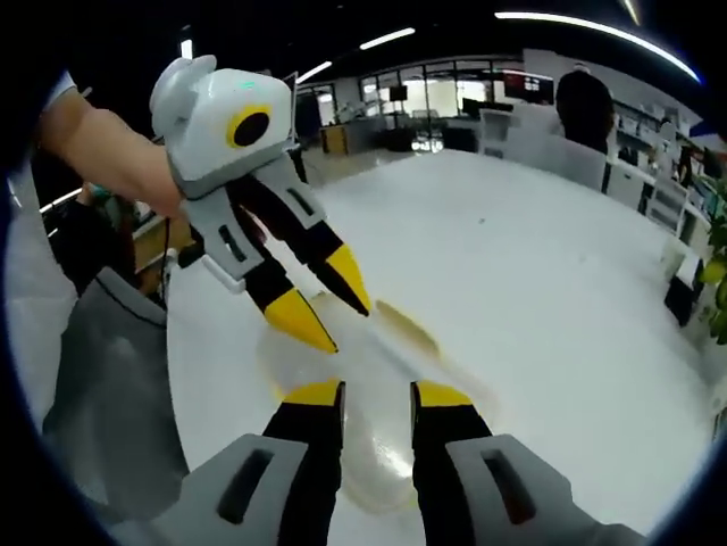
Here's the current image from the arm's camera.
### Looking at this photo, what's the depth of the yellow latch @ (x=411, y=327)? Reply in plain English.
From where the picture was taken, the yellow latch @ (x=411, y=327) is about 0.26 metres away.

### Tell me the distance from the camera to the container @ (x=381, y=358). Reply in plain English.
The camera is separated from the container @ (x=381, y=358) by 0.24 metres.

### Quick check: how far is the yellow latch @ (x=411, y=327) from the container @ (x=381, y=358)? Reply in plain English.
Taking depth into account, the yellow latch @ (x=411, y=327) and the container @ (x=381, y=358) are 0.05 metres apart.

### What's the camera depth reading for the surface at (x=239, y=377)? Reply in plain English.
The picture puts the surface at (x=239, y=377) at a depth of 0.23 metres.

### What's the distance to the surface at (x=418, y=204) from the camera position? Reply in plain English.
From the look of it, the surface at (x=418, y=204) is 0.51 metres from the camera.

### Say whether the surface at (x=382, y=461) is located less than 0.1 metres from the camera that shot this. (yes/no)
no

